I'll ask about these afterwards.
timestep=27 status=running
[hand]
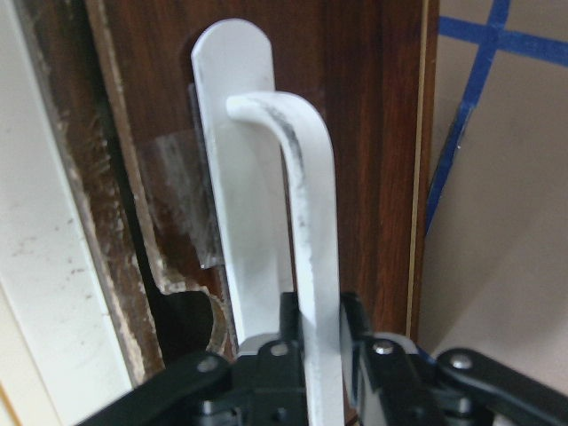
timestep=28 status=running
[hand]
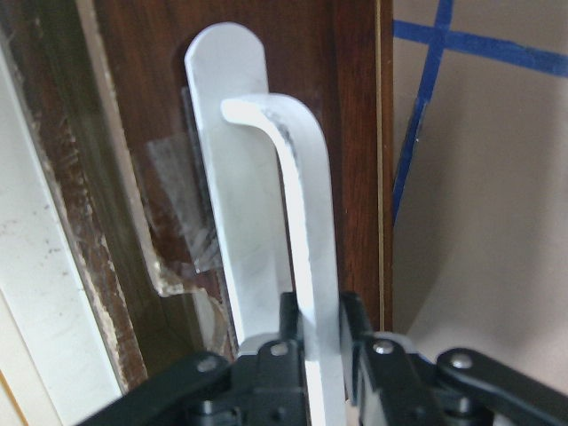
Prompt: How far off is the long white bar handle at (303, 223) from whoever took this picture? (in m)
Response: 0.117

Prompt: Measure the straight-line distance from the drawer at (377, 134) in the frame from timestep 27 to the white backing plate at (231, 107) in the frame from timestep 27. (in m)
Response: 0.123

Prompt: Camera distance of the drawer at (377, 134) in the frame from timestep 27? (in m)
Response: 0.227

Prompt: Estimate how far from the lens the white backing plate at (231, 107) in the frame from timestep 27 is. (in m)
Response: 0.123

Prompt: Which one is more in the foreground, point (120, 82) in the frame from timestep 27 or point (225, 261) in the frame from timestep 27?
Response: point (120, 82) in the frame from timestep 27

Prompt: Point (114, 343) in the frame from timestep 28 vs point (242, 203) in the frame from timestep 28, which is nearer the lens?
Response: point (242, 203) in the frame from timestep 28

